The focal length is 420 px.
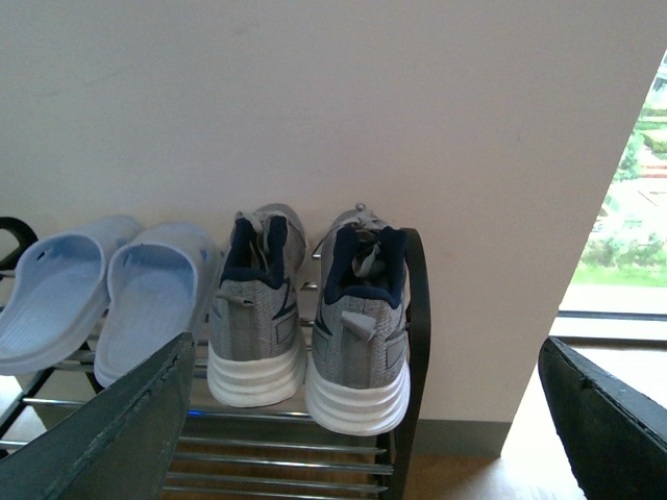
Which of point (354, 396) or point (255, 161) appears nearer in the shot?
point (354, 396)

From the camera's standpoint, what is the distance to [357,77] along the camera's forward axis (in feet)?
1.424

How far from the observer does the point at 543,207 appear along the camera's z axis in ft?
1.644

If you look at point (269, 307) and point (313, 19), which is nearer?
point (269, 307)

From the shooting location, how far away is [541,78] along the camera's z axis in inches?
16.71

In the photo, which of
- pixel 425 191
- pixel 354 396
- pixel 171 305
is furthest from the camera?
pixel 425 191

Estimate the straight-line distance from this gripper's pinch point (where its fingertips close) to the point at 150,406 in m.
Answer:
0.048

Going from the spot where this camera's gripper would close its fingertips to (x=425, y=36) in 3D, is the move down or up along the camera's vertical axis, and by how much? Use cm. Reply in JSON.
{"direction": "up", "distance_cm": 24.0}

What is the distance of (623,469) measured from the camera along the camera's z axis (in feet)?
0.236

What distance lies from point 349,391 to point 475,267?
0.313 meters

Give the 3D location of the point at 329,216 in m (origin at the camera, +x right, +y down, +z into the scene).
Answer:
(-0.005, -0.048, 0.517)

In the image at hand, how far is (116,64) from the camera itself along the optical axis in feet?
1.432

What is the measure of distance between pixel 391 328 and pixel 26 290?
361 mm

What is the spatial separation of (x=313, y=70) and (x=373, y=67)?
0.206ft

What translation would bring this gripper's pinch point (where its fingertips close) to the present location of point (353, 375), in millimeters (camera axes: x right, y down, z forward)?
(7, 64, 199)

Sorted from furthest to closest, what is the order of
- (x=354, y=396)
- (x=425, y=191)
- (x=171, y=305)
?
(x=425, y=191) → (x=171, y=305) → (x=354, y=396)

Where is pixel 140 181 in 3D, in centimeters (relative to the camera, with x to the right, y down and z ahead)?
(-23.8, -9.0, 50.7)

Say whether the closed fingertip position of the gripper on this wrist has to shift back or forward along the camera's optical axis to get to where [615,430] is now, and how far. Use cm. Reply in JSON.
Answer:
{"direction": "back", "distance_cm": 2.7}

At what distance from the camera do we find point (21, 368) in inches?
14.24

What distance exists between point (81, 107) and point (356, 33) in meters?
0.315

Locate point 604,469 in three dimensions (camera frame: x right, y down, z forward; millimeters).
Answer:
(50, 40, 76)

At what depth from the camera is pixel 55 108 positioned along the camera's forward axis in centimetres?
46.3

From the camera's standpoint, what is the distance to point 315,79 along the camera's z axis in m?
0.437

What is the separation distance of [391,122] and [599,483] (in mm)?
424

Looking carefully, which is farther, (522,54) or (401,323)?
(522,54)

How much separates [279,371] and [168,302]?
145mm

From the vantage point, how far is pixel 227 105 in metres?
0.455
